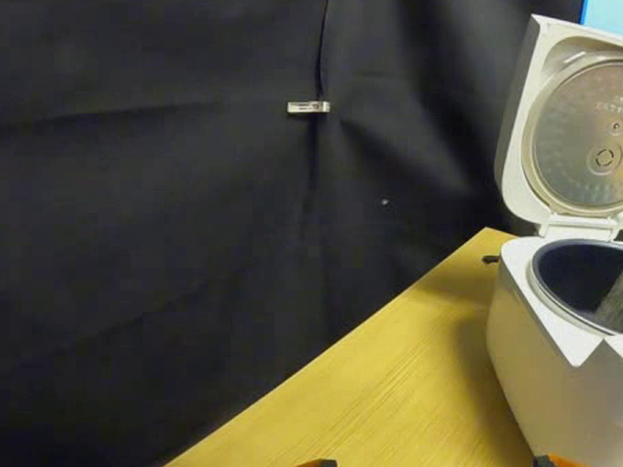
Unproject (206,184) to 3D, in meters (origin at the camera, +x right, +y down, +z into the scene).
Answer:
(-0.194, -0.101, 0.789)

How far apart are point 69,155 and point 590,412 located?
0.708 m

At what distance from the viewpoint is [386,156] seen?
0.917 m

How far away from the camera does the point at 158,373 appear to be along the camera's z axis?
79.7 cm

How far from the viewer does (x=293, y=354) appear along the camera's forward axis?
107.2 centimetres

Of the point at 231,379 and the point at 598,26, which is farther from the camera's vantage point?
the point at 231,379

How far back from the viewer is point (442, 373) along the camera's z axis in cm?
44.4

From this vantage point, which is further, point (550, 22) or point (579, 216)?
point (579, 216)

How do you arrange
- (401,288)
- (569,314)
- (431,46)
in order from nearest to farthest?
(569,314)
(431,46)
(401,288)

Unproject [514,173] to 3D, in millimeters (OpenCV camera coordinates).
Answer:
(194, -70, 395)

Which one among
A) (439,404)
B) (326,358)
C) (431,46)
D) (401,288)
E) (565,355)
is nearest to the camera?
(565,355)

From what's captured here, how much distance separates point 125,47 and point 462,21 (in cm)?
60.8

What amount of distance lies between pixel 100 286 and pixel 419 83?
73.6cm

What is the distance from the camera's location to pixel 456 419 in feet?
1.228

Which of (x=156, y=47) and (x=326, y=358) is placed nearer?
(x=326, y=358)

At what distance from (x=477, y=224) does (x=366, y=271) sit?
0.930ft

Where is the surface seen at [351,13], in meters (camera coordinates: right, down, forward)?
(0.052, -0.530, 0.833)

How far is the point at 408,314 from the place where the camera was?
22.33 inches

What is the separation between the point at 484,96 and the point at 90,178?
708 mm

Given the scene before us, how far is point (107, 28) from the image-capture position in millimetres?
554

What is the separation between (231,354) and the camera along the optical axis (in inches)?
36.57

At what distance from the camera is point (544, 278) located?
38.1 cm

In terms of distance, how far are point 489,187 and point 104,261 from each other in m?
0.724
